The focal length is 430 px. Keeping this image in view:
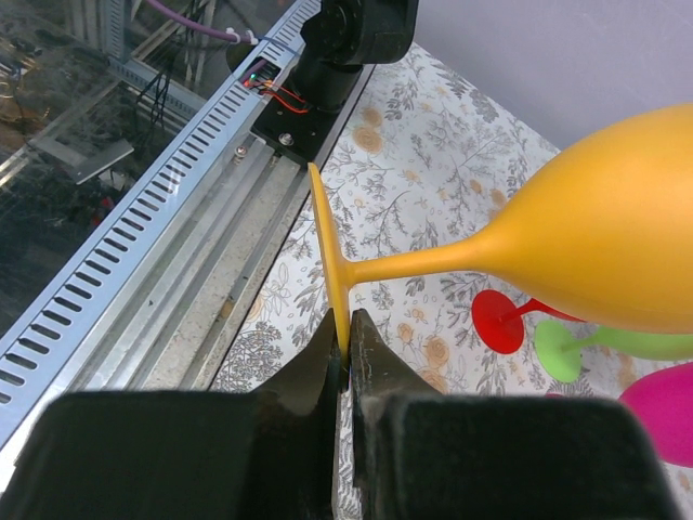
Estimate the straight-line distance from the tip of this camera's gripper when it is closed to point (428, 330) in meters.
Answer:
0.288

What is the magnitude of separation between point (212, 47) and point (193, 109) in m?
0.095

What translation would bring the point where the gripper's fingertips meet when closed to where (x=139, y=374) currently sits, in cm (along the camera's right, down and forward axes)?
(-14.6, 5.7, 14.3)

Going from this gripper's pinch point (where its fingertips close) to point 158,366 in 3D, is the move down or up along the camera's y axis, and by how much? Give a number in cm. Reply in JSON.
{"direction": "down", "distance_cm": 5.4}

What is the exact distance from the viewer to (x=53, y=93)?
0.348 metres

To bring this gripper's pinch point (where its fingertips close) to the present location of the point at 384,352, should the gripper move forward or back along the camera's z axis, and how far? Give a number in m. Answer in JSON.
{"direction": "back", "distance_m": 0.047}

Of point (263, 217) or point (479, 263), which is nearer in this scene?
point (479, 263)

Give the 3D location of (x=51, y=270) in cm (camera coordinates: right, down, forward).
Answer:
(-20.9, 0.4, 29.4)

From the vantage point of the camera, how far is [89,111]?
35.6cm

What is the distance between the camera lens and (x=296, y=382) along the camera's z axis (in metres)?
0.084

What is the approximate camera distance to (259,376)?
0.329 m

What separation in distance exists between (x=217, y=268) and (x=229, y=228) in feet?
0.134

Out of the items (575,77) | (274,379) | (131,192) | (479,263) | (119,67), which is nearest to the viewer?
(274,379)

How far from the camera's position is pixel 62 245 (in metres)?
0.303

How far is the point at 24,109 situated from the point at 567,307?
40.4 cm

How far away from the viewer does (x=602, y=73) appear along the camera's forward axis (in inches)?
25.70

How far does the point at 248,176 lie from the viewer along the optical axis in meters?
0.402

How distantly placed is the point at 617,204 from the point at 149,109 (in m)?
0.390

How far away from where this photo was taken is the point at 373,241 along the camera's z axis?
0.438 metres

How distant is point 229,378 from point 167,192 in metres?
0.165

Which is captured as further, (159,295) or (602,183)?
(159,295)

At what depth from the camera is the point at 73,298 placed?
293mm

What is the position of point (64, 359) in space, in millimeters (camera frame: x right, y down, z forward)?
(-188, 62, 276)

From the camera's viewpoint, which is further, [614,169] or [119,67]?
[119,67]

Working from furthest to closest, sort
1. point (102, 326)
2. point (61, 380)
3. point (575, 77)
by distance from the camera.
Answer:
point (575, 77) > point (102, 326) > point (61, 380)

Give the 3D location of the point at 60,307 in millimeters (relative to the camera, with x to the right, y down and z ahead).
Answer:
(-199, 29, 287)

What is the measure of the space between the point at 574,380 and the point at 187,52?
55.7cm
